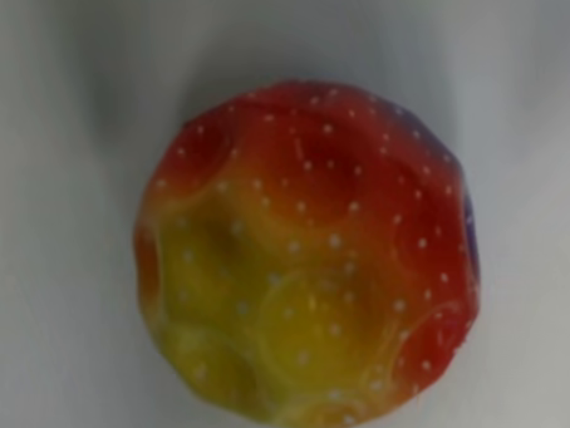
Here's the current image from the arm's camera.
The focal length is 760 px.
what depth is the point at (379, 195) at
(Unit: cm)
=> Approximately 12.6 cm.
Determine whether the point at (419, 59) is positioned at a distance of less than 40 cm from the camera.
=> Yes
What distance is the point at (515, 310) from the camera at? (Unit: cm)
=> Close to 19.3 cm.
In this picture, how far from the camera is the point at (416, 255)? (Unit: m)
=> Depth: 0.126 m.
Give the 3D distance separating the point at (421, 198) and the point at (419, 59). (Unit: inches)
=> 2.2 in
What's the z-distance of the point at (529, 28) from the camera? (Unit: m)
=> 0.173 m, roughly.
